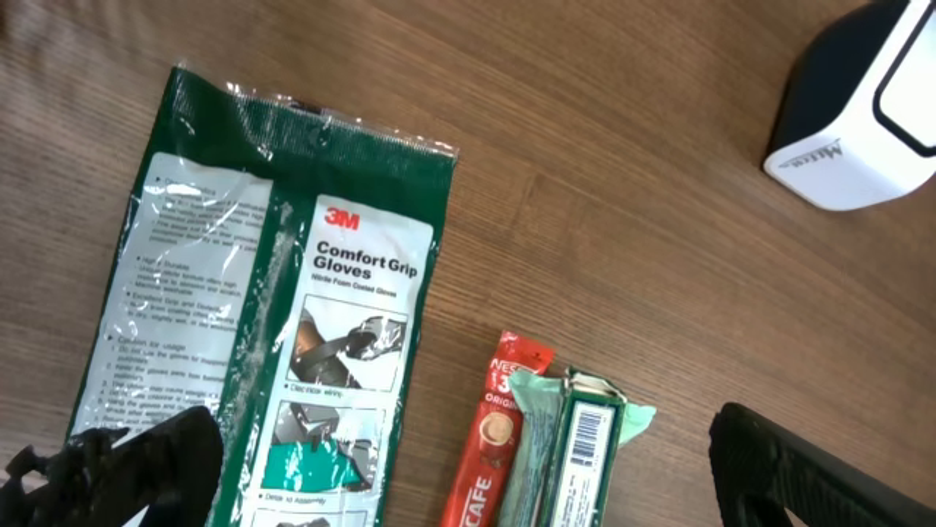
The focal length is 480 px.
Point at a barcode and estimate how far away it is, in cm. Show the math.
Position in the image: (590, 419)
Opposite edges: (581, 464), (590, 413)
Span in the image = sqrt((590 - 581)^2 + (464 - 413)^2) = 52 px
Real span: about 2.2 cm
Distance from the camera = focal length * real span / span in the image = 480 * 2.2 / 52 = 20.3 cm
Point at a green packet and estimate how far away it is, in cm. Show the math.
Position in the image: (281, 234)
Opposite edges: (111, 274), (413, 354)
Span in the image = sqrt((413 - 111)^2 + (354 - 274)^2) = 312 px
Real span: about 13.3 cm
Distance from the camera = focal length * real span / span in the image = 480 * 13.3 / 312 = 20.5 cm
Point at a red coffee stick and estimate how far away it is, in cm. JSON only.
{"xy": [521, 353], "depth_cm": 25.5}
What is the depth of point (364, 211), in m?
0.228
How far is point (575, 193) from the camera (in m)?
0.283
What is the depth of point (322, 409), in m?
0.213
